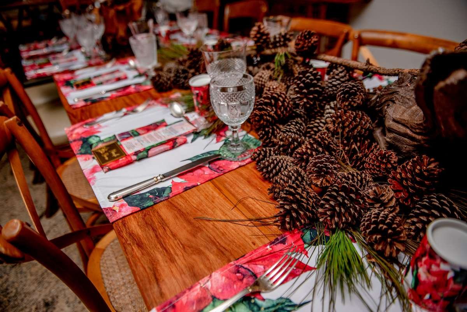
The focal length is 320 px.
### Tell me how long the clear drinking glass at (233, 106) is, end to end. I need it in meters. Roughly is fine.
Looks like 0.16 meters.

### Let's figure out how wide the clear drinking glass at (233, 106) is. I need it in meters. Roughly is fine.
Approximately 0.07 meters.

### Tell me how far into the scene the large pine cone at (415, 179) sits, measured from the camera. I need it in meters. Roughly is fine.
I'd estimate 0.44 meters.

